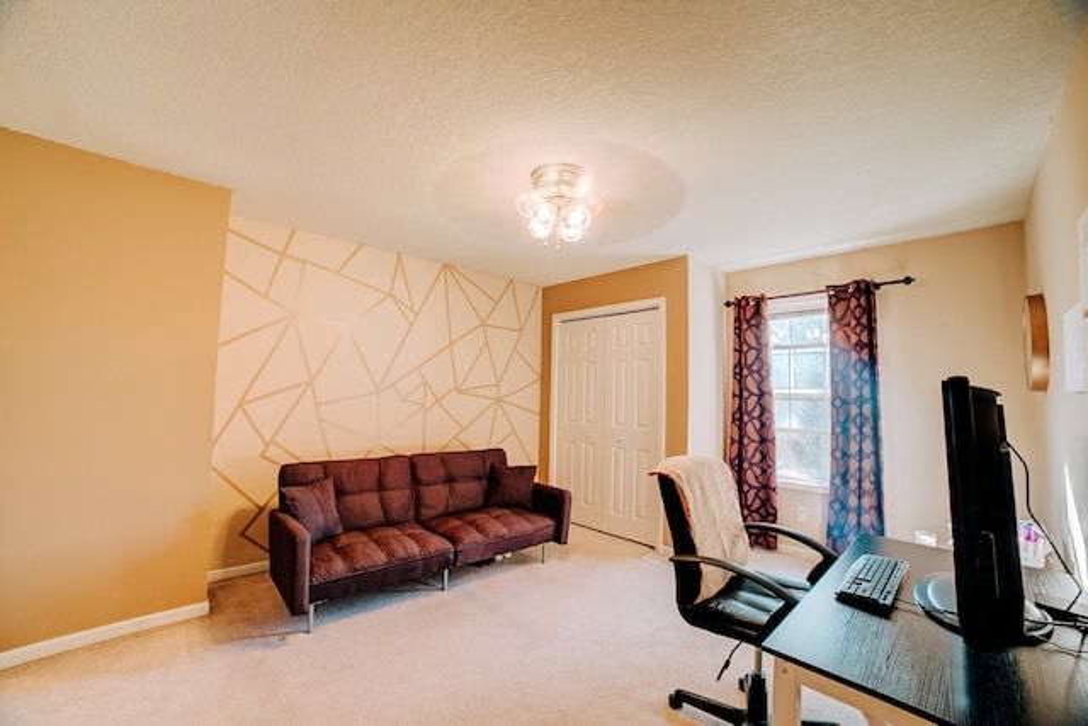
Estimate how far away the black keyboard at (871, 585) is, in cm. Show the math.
Edges: (846, 573), (899, 592)
True size ≈ 18.0 cm
Size in pixels = sqrt((899 - 846)^2 + (592 - 573)^2) = 56 px
Focal length ≈ 450 px
Depth = focal length * true size / size in pixels = 450 * 18.0 / 56 = 144.6 cm
